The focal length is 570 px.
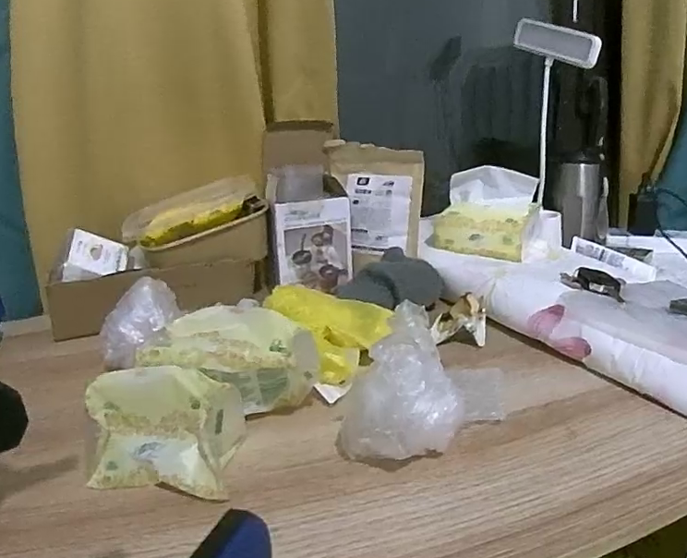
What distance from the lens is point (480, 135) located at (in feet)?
3.419

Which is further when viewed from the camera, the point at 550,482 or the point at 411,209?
the point at 411,209

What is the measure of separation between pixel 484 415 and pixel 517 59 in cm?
84.7

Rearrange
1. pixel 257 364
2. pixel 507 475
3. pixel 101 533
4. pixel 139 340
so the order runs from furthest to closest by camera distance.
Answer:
pixel 139 340, pixel 257 364, pixel 507 475, pixel 101 533

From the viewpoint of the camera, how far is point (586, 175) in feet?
2.588

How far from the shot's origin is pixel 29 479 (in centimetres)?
36.1

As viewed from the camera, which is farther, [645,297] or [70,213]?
[70,213]

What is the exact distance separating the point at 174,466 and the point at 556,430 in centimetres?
26.9

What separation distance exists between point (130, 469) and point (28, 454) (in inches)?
4.92

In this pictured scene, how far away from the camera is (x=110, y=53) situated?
2.067 ft

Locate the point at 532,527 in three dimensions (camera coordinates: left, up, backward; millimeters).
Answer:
(-102, -141, -284)

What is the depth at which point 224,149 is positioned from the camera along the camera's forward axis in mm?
715

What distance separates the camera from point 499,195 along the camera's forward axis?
73.9 centimetres

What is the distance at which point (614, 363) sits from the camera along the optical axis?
0.434 m

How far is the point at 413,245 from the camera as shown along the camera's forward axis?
2.298 feet

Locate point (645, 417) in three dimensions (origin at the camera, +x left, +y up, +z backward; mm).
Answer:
(-230, -106, -381)

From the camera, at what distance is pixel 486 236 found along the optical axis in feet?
2.316

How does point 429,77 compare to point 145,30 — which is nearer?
point 145,30

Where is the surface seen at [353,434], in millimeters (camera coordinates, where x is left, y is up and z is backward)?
(-4, -98, -353)

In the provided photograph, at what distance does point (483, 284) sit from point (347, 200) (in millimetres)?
194

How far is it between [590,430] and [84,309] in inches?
21.86

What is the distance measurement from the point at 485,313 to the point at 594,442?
24.7 centimetres

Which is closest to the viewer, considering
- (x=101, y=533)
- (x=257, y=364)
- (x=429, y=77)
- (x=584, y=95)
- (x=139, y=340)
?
(x=101, y=533)
